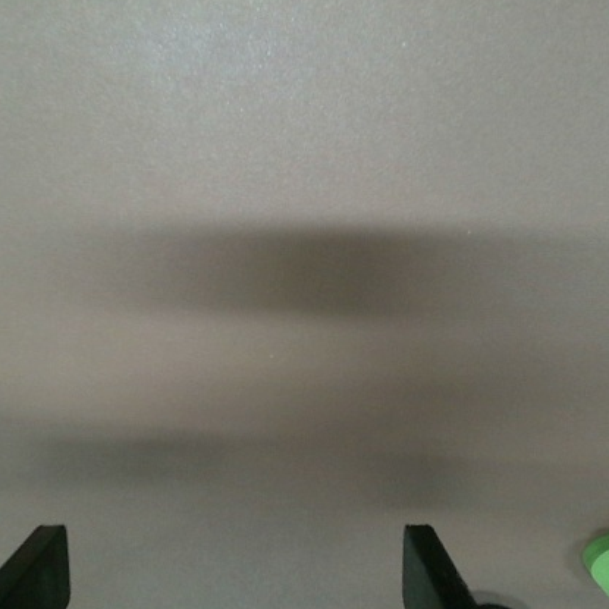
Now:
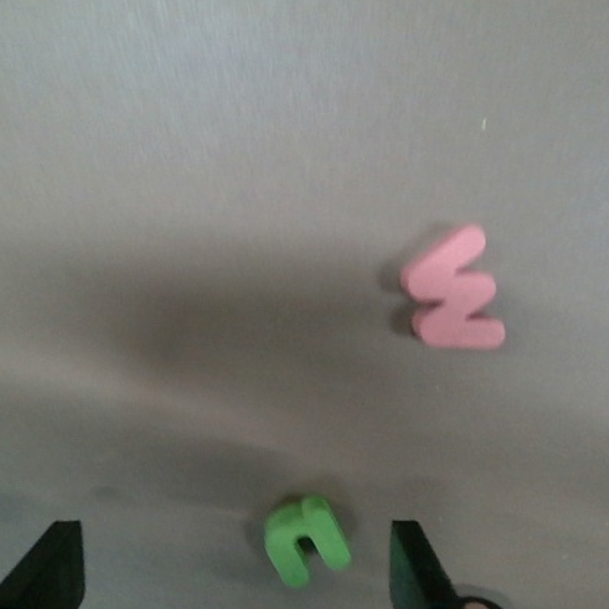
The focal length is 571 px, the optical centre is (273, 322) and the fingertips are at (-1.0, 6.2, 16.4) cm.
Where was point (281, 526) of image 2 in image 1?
[600, 554]
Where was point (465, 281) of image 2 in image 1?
out of view
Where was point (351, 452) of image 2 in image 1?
out of view
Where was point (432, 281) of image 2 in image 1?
out of view
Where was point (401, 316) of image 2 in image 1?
out of view
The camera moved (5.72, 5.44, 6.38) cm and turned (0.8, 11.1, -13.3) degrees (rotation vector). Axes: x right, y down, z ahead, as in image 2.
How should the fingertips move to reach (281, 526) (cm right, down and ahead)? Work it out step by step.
Same point in image 1: (600, 554)
Lens distortion: small
With the camera's turn undone = (600, 554) rotated by (-0.8, -11.1, 13.3) degrees = (412, 597)
Parallax in x = 412 - 281 = 131 px
Pixels from centre = 412 - 273 = 139 px
Depth = (focal length * move right - pixels from centre * move ahead) / parallax = (571 * 5.72 - 139 * 6.38) / 131 = (3266.12 - 886.82) / 131 = 2379.3 / 131 = 18.2 cm
Right of the camera = (x - centre x) * depth / focal length = (281 - 273) * 18.2 / 571 = 0.3 cm
Down from the camera = (y - centre y) * depth / focal length = (526 - 322) * 18.2 / 571 = 6.5 cm
From the fingertips = (right, down, depth) - fingertips = (0.3, 6.5, 18.2) - (-1.0, 6.2, 16.4) = (1.3, 0.3, 1.8) cm
Would closing now pinch that exact spot? no
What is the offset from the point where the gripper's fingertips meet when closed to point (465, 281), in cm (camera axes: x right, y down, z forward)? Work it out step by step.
Same point in image 1: out of view, so can't triangulate
Depth by eye ≈ 15.7 cm
Right of the camera = (x - centre x) * depth / focal length = (465 - 273) * 15.7 / 571 = 5.3 cm
Down from the camera = (y - centre y) * depth / focal length = (281 - 322) * 15.7 / 571 = -1.1 cm
From the fingertips = (right, down, depth) - fingertips = (5.3, -1.1, 15.7) - (-1.0, 6.2, 16.4) = (6.3, -7.3, -0.7) cm
Would closing now pinch that exact spot? no
